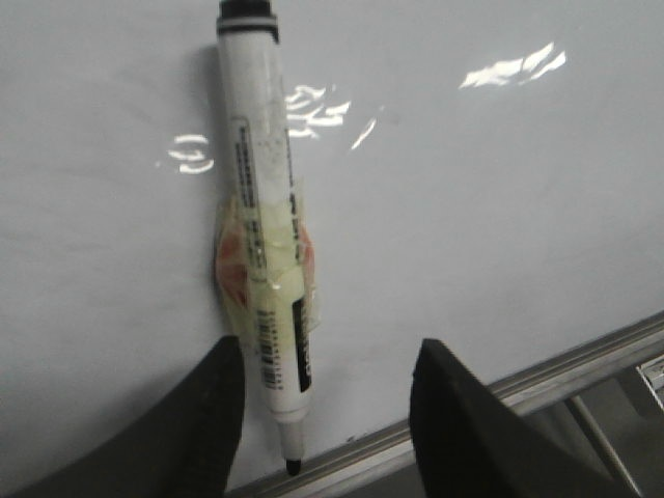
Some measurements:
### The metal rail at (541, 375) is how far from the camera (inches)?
8 inches

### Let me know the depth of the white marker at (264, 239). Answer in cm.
14 centimeters

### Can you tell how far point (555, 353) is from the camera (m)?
0.22 meters

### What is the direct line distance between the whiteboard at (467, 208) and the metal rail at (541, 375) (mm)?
81 millimeters

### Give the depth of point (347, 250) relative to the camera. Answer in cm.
18 centimeters

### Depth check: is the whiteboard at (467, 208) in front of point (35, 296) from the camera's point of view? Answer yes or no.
No

